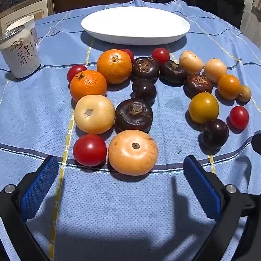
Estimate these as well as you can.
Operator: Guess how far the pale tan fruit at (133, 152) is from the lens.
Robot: 12.1 centimeters
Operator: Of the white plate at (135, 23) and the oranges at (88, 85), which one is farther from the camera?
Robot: The white plate
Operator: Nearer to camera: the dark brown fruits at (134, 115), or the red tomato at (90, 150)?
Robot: The red tomato
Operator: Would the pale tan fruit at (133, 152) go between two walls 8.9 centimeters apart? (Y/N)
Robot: Y
